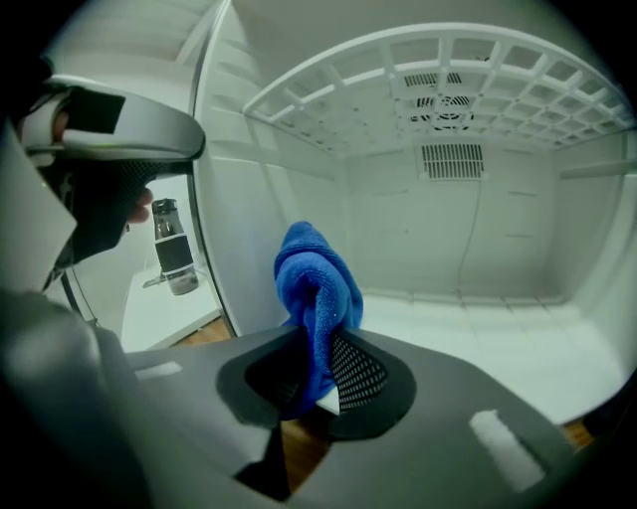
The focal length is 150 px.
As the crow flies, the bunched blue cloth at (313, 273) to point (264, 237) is 6 centimeters.
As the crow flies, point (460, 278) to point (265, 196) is 28 centimeters.
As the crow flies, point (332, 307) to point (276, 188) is 11 centimeters.
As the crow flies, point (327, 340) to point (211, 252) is 9 centimeters.
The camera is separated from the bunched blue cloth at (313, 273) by 8 centimeters.
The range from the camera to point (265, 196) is 12 centimeters.
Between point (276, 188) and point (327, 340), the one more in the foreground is point (327, 340).
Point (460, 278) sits 18 centimeters from the camera.
